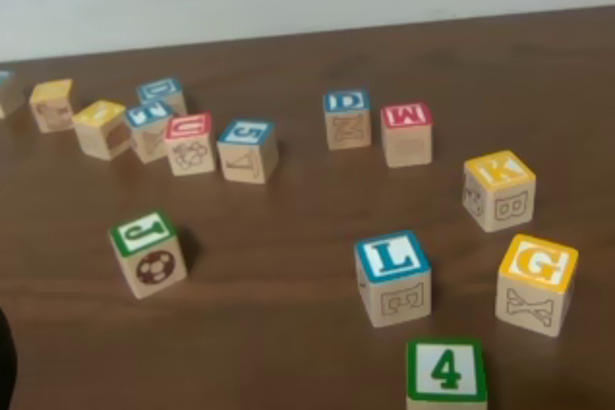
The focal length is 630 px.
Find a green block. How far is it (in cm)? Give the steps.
Position in the image: (445, 378)
Opposite edges: (407, 370), (484, 370)
Apparent size = 484 - 407 = 77 px
Physical size ≈ 3.0 cm
Distance from the camera = focal length · physical size / apparent size = 630 · 3.0 / 77 = 24.5 cm
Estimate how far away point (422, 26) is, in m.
0.613
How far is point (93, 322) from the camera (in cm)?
32.7
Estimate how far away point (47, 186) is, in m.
0.437
